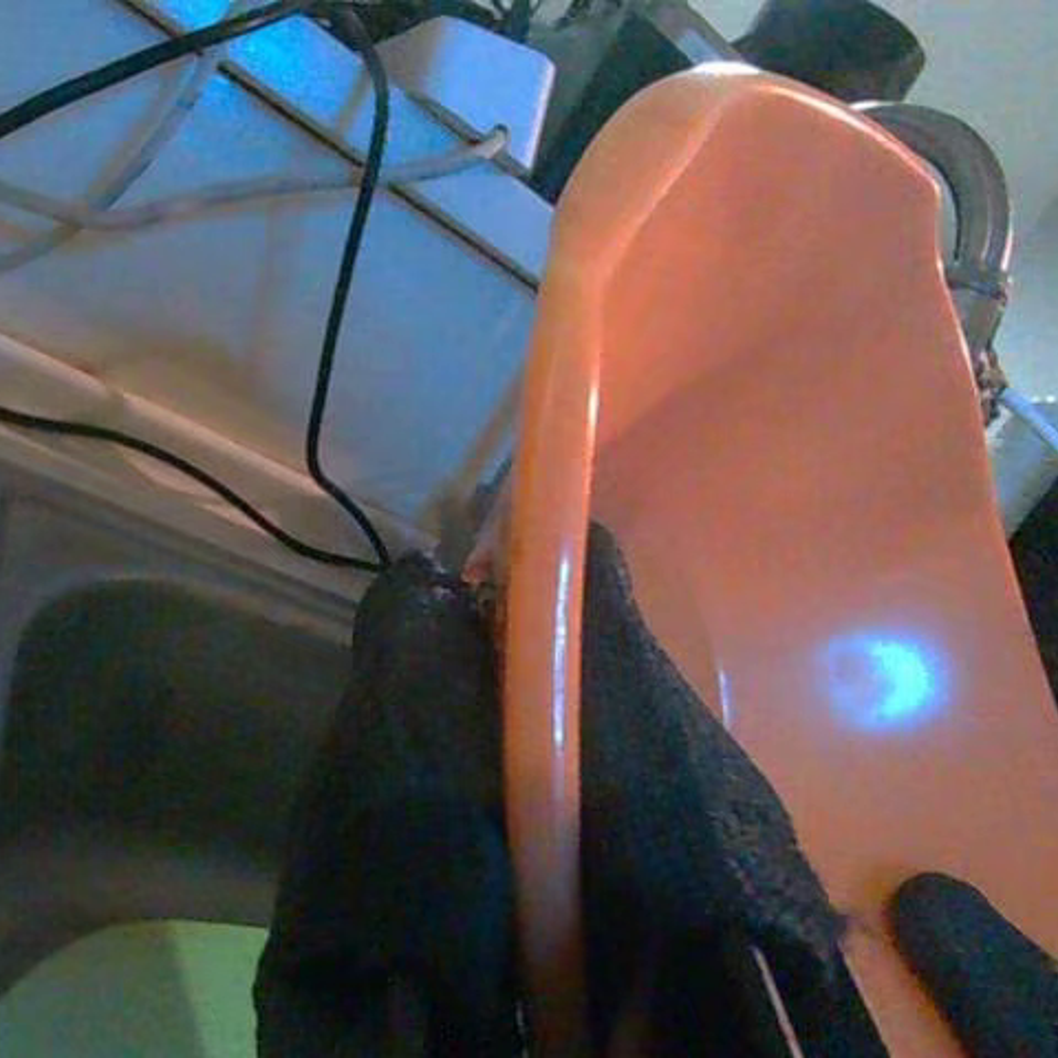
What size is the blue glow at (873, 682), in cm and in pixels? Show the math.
Physical span: about 2.6 cm
Edges: (827, 682), (942, 682)
Apparent span = 942 - 827 = 115 px
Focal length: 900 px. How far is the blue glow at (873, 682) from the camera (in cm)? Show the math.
Distance = focal length * physical span / apparent span = 900 * 2.6 / 115 = 20.3 cm
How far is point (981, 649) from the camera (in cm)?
19.5
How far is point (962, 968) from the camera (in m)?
0.164
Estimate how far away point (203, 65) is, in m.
0.385
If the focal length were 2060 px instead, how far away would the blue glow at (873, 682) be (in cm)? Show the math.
Distance = focal length * physical span / apparent span = 2060 * 2.6 / 115 = 46.6 cm
